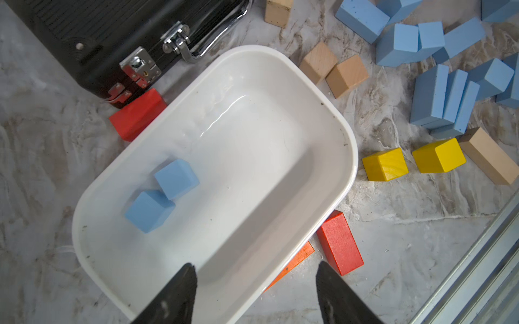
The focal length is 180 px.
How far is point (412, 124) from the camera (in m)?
0.24
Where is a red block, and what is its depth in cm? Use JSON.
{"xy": [334, 233], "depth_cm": 19.9}
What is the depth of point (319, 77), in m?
0.21
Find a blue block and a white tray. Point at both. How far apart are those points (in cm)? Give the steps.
Blue block: pixel (467, 34), depth ≈ 23.8 cm
White tray: pixel (263, 138), depth ≈ 22.5 cm
Gap in the image plane ≈ 29.8 cm
Depth gap = 23.8 − 22.5 = 1.3 cm
Total distance = √(gap in the image plane² + depth gap²) = √(29.8² + 1.3²) = 29.8 cm
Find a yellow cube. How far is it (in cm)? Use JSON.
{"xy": [384, 164], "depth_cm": 20.6}
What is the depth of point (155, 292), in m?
0.18
